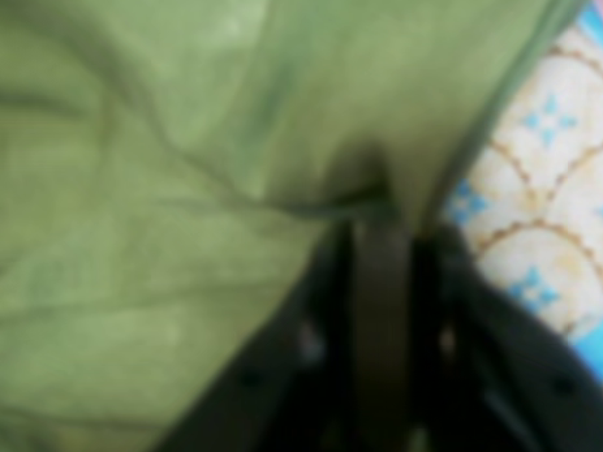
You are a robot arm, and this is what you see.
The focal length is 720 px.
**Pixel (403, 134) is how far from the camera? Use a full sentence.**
The image puts pixel (403, 134) at a depth of 15.3 centimeters.

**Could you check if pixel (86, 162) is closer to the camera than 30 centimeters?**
Yes

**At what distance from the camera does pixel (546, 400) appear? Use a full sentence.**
From the lens, pixel (546, 400) is about 7.6 centimeters away.

